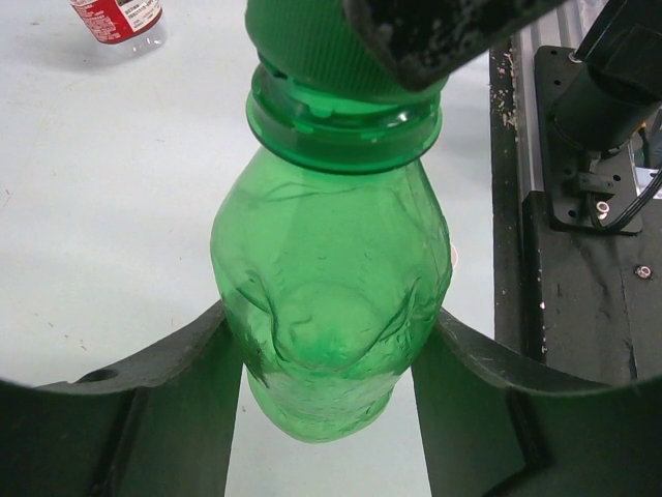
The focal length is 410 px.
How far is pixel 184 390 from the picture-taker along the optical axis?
0.084m

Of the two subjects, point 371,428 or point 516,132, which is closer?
point 371,428

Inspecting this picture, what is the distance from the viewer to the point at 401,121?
0.066 m

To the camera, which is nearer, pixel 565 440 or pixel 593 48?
pixel 565 440

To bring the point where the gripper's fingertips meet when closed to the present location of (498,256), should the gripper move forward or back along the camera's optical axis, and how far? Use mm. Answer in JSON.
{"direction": "forward", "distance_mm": 165}

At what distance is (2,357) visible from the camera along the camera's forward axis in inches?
10.74

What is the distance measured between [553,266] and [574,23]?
11.71 inches

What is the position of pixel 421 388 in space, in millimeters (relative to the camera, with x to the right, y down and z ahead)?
(27, 43, 127)

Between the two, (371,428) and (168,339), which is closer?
(168,339)

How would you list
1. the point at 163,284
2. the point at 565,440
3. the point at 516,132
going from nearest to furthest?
1. the point at 565,440
2. the point at 163,284
3. the point at 516,132

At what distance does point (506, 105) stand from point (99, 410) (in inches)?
16.55

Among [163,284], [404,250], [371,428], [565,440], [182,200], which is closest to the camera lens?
[565,440]

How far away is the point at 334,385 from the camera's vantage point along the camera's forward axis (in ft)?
0.320

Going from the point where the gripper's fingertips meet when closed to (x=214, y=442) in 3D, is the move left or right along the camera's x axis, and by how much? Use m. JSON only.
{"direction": "left", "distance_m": 0.029}

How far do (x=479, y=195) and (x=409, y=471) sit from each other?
21.5cm

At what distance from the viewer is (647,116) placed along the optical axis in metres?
0.299

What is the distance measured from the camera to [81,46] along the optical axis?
39.7cm

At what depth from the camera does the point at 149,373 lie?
0.077 meters

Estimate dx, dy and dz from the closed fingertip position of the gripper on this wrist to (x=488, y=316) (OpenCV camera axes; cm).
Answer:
(11.3, 2.9, 14.2)

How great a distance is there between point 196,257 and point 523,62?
365 millimetres

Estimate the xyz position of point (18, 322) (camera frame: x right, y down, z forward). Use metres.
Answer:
(-0.224, 0.050, 0.283)

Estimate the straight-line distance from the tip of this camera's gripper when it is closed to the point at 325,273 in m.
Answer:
0.070

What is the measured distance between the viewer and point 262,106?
0.067 m

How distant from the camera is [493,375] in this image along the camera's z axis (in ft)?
0.249

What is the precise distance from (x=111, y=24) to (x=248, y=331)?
1.241 feet

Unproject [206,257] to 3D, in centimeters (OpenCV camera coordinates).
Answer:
(-9.7, 0.4, 30.5)

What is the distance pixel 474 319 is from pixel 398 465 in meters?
0.111
